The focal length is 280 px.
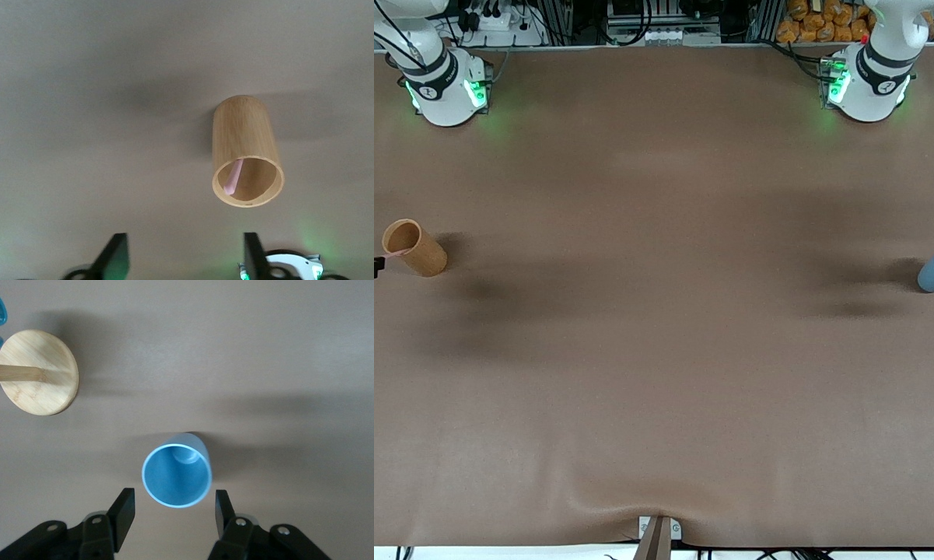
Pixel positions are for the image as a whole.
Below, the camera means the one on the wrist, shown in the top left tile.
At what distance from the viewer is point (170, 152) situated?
1.501ft

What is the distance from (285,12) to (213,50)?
9.3 centimetres

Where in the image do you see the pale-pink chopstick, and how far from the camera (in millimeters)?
(234, 175), 356 millimeters

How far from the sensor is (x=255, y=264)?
0.122 m

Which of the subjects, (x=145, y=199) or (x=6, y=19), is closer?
(x=6, y=19)

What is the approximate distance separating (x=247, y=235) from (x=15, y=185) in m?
0.517

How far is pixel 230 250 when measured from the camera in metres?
0.627

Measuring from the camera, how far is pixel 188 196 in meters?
0.521

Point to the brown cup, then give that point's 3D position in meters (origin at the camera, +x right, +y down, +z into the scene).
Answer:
(246, 150), at (0.062, 0.010, 0.293)

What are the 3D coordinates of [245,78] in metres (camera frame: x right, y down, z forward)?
(0.078, -0.081, 0.368)

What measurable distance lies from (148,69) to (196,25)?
0.278ft

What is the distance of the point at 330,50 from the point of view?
335 mm

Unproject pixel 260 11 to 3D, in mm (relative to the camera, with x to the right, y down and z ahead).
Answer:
(84, -147, 315)

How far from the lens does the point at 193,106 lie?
1.318ft

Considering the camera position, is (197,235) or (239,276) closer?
(197,235)

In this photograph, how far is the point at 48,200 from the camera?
555 millimetres

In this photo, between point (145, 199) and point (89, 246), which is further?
point (89, 246)

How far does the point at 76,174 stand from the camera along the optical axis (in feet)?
1.655

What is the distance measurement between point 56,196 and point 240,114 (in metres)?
0.396
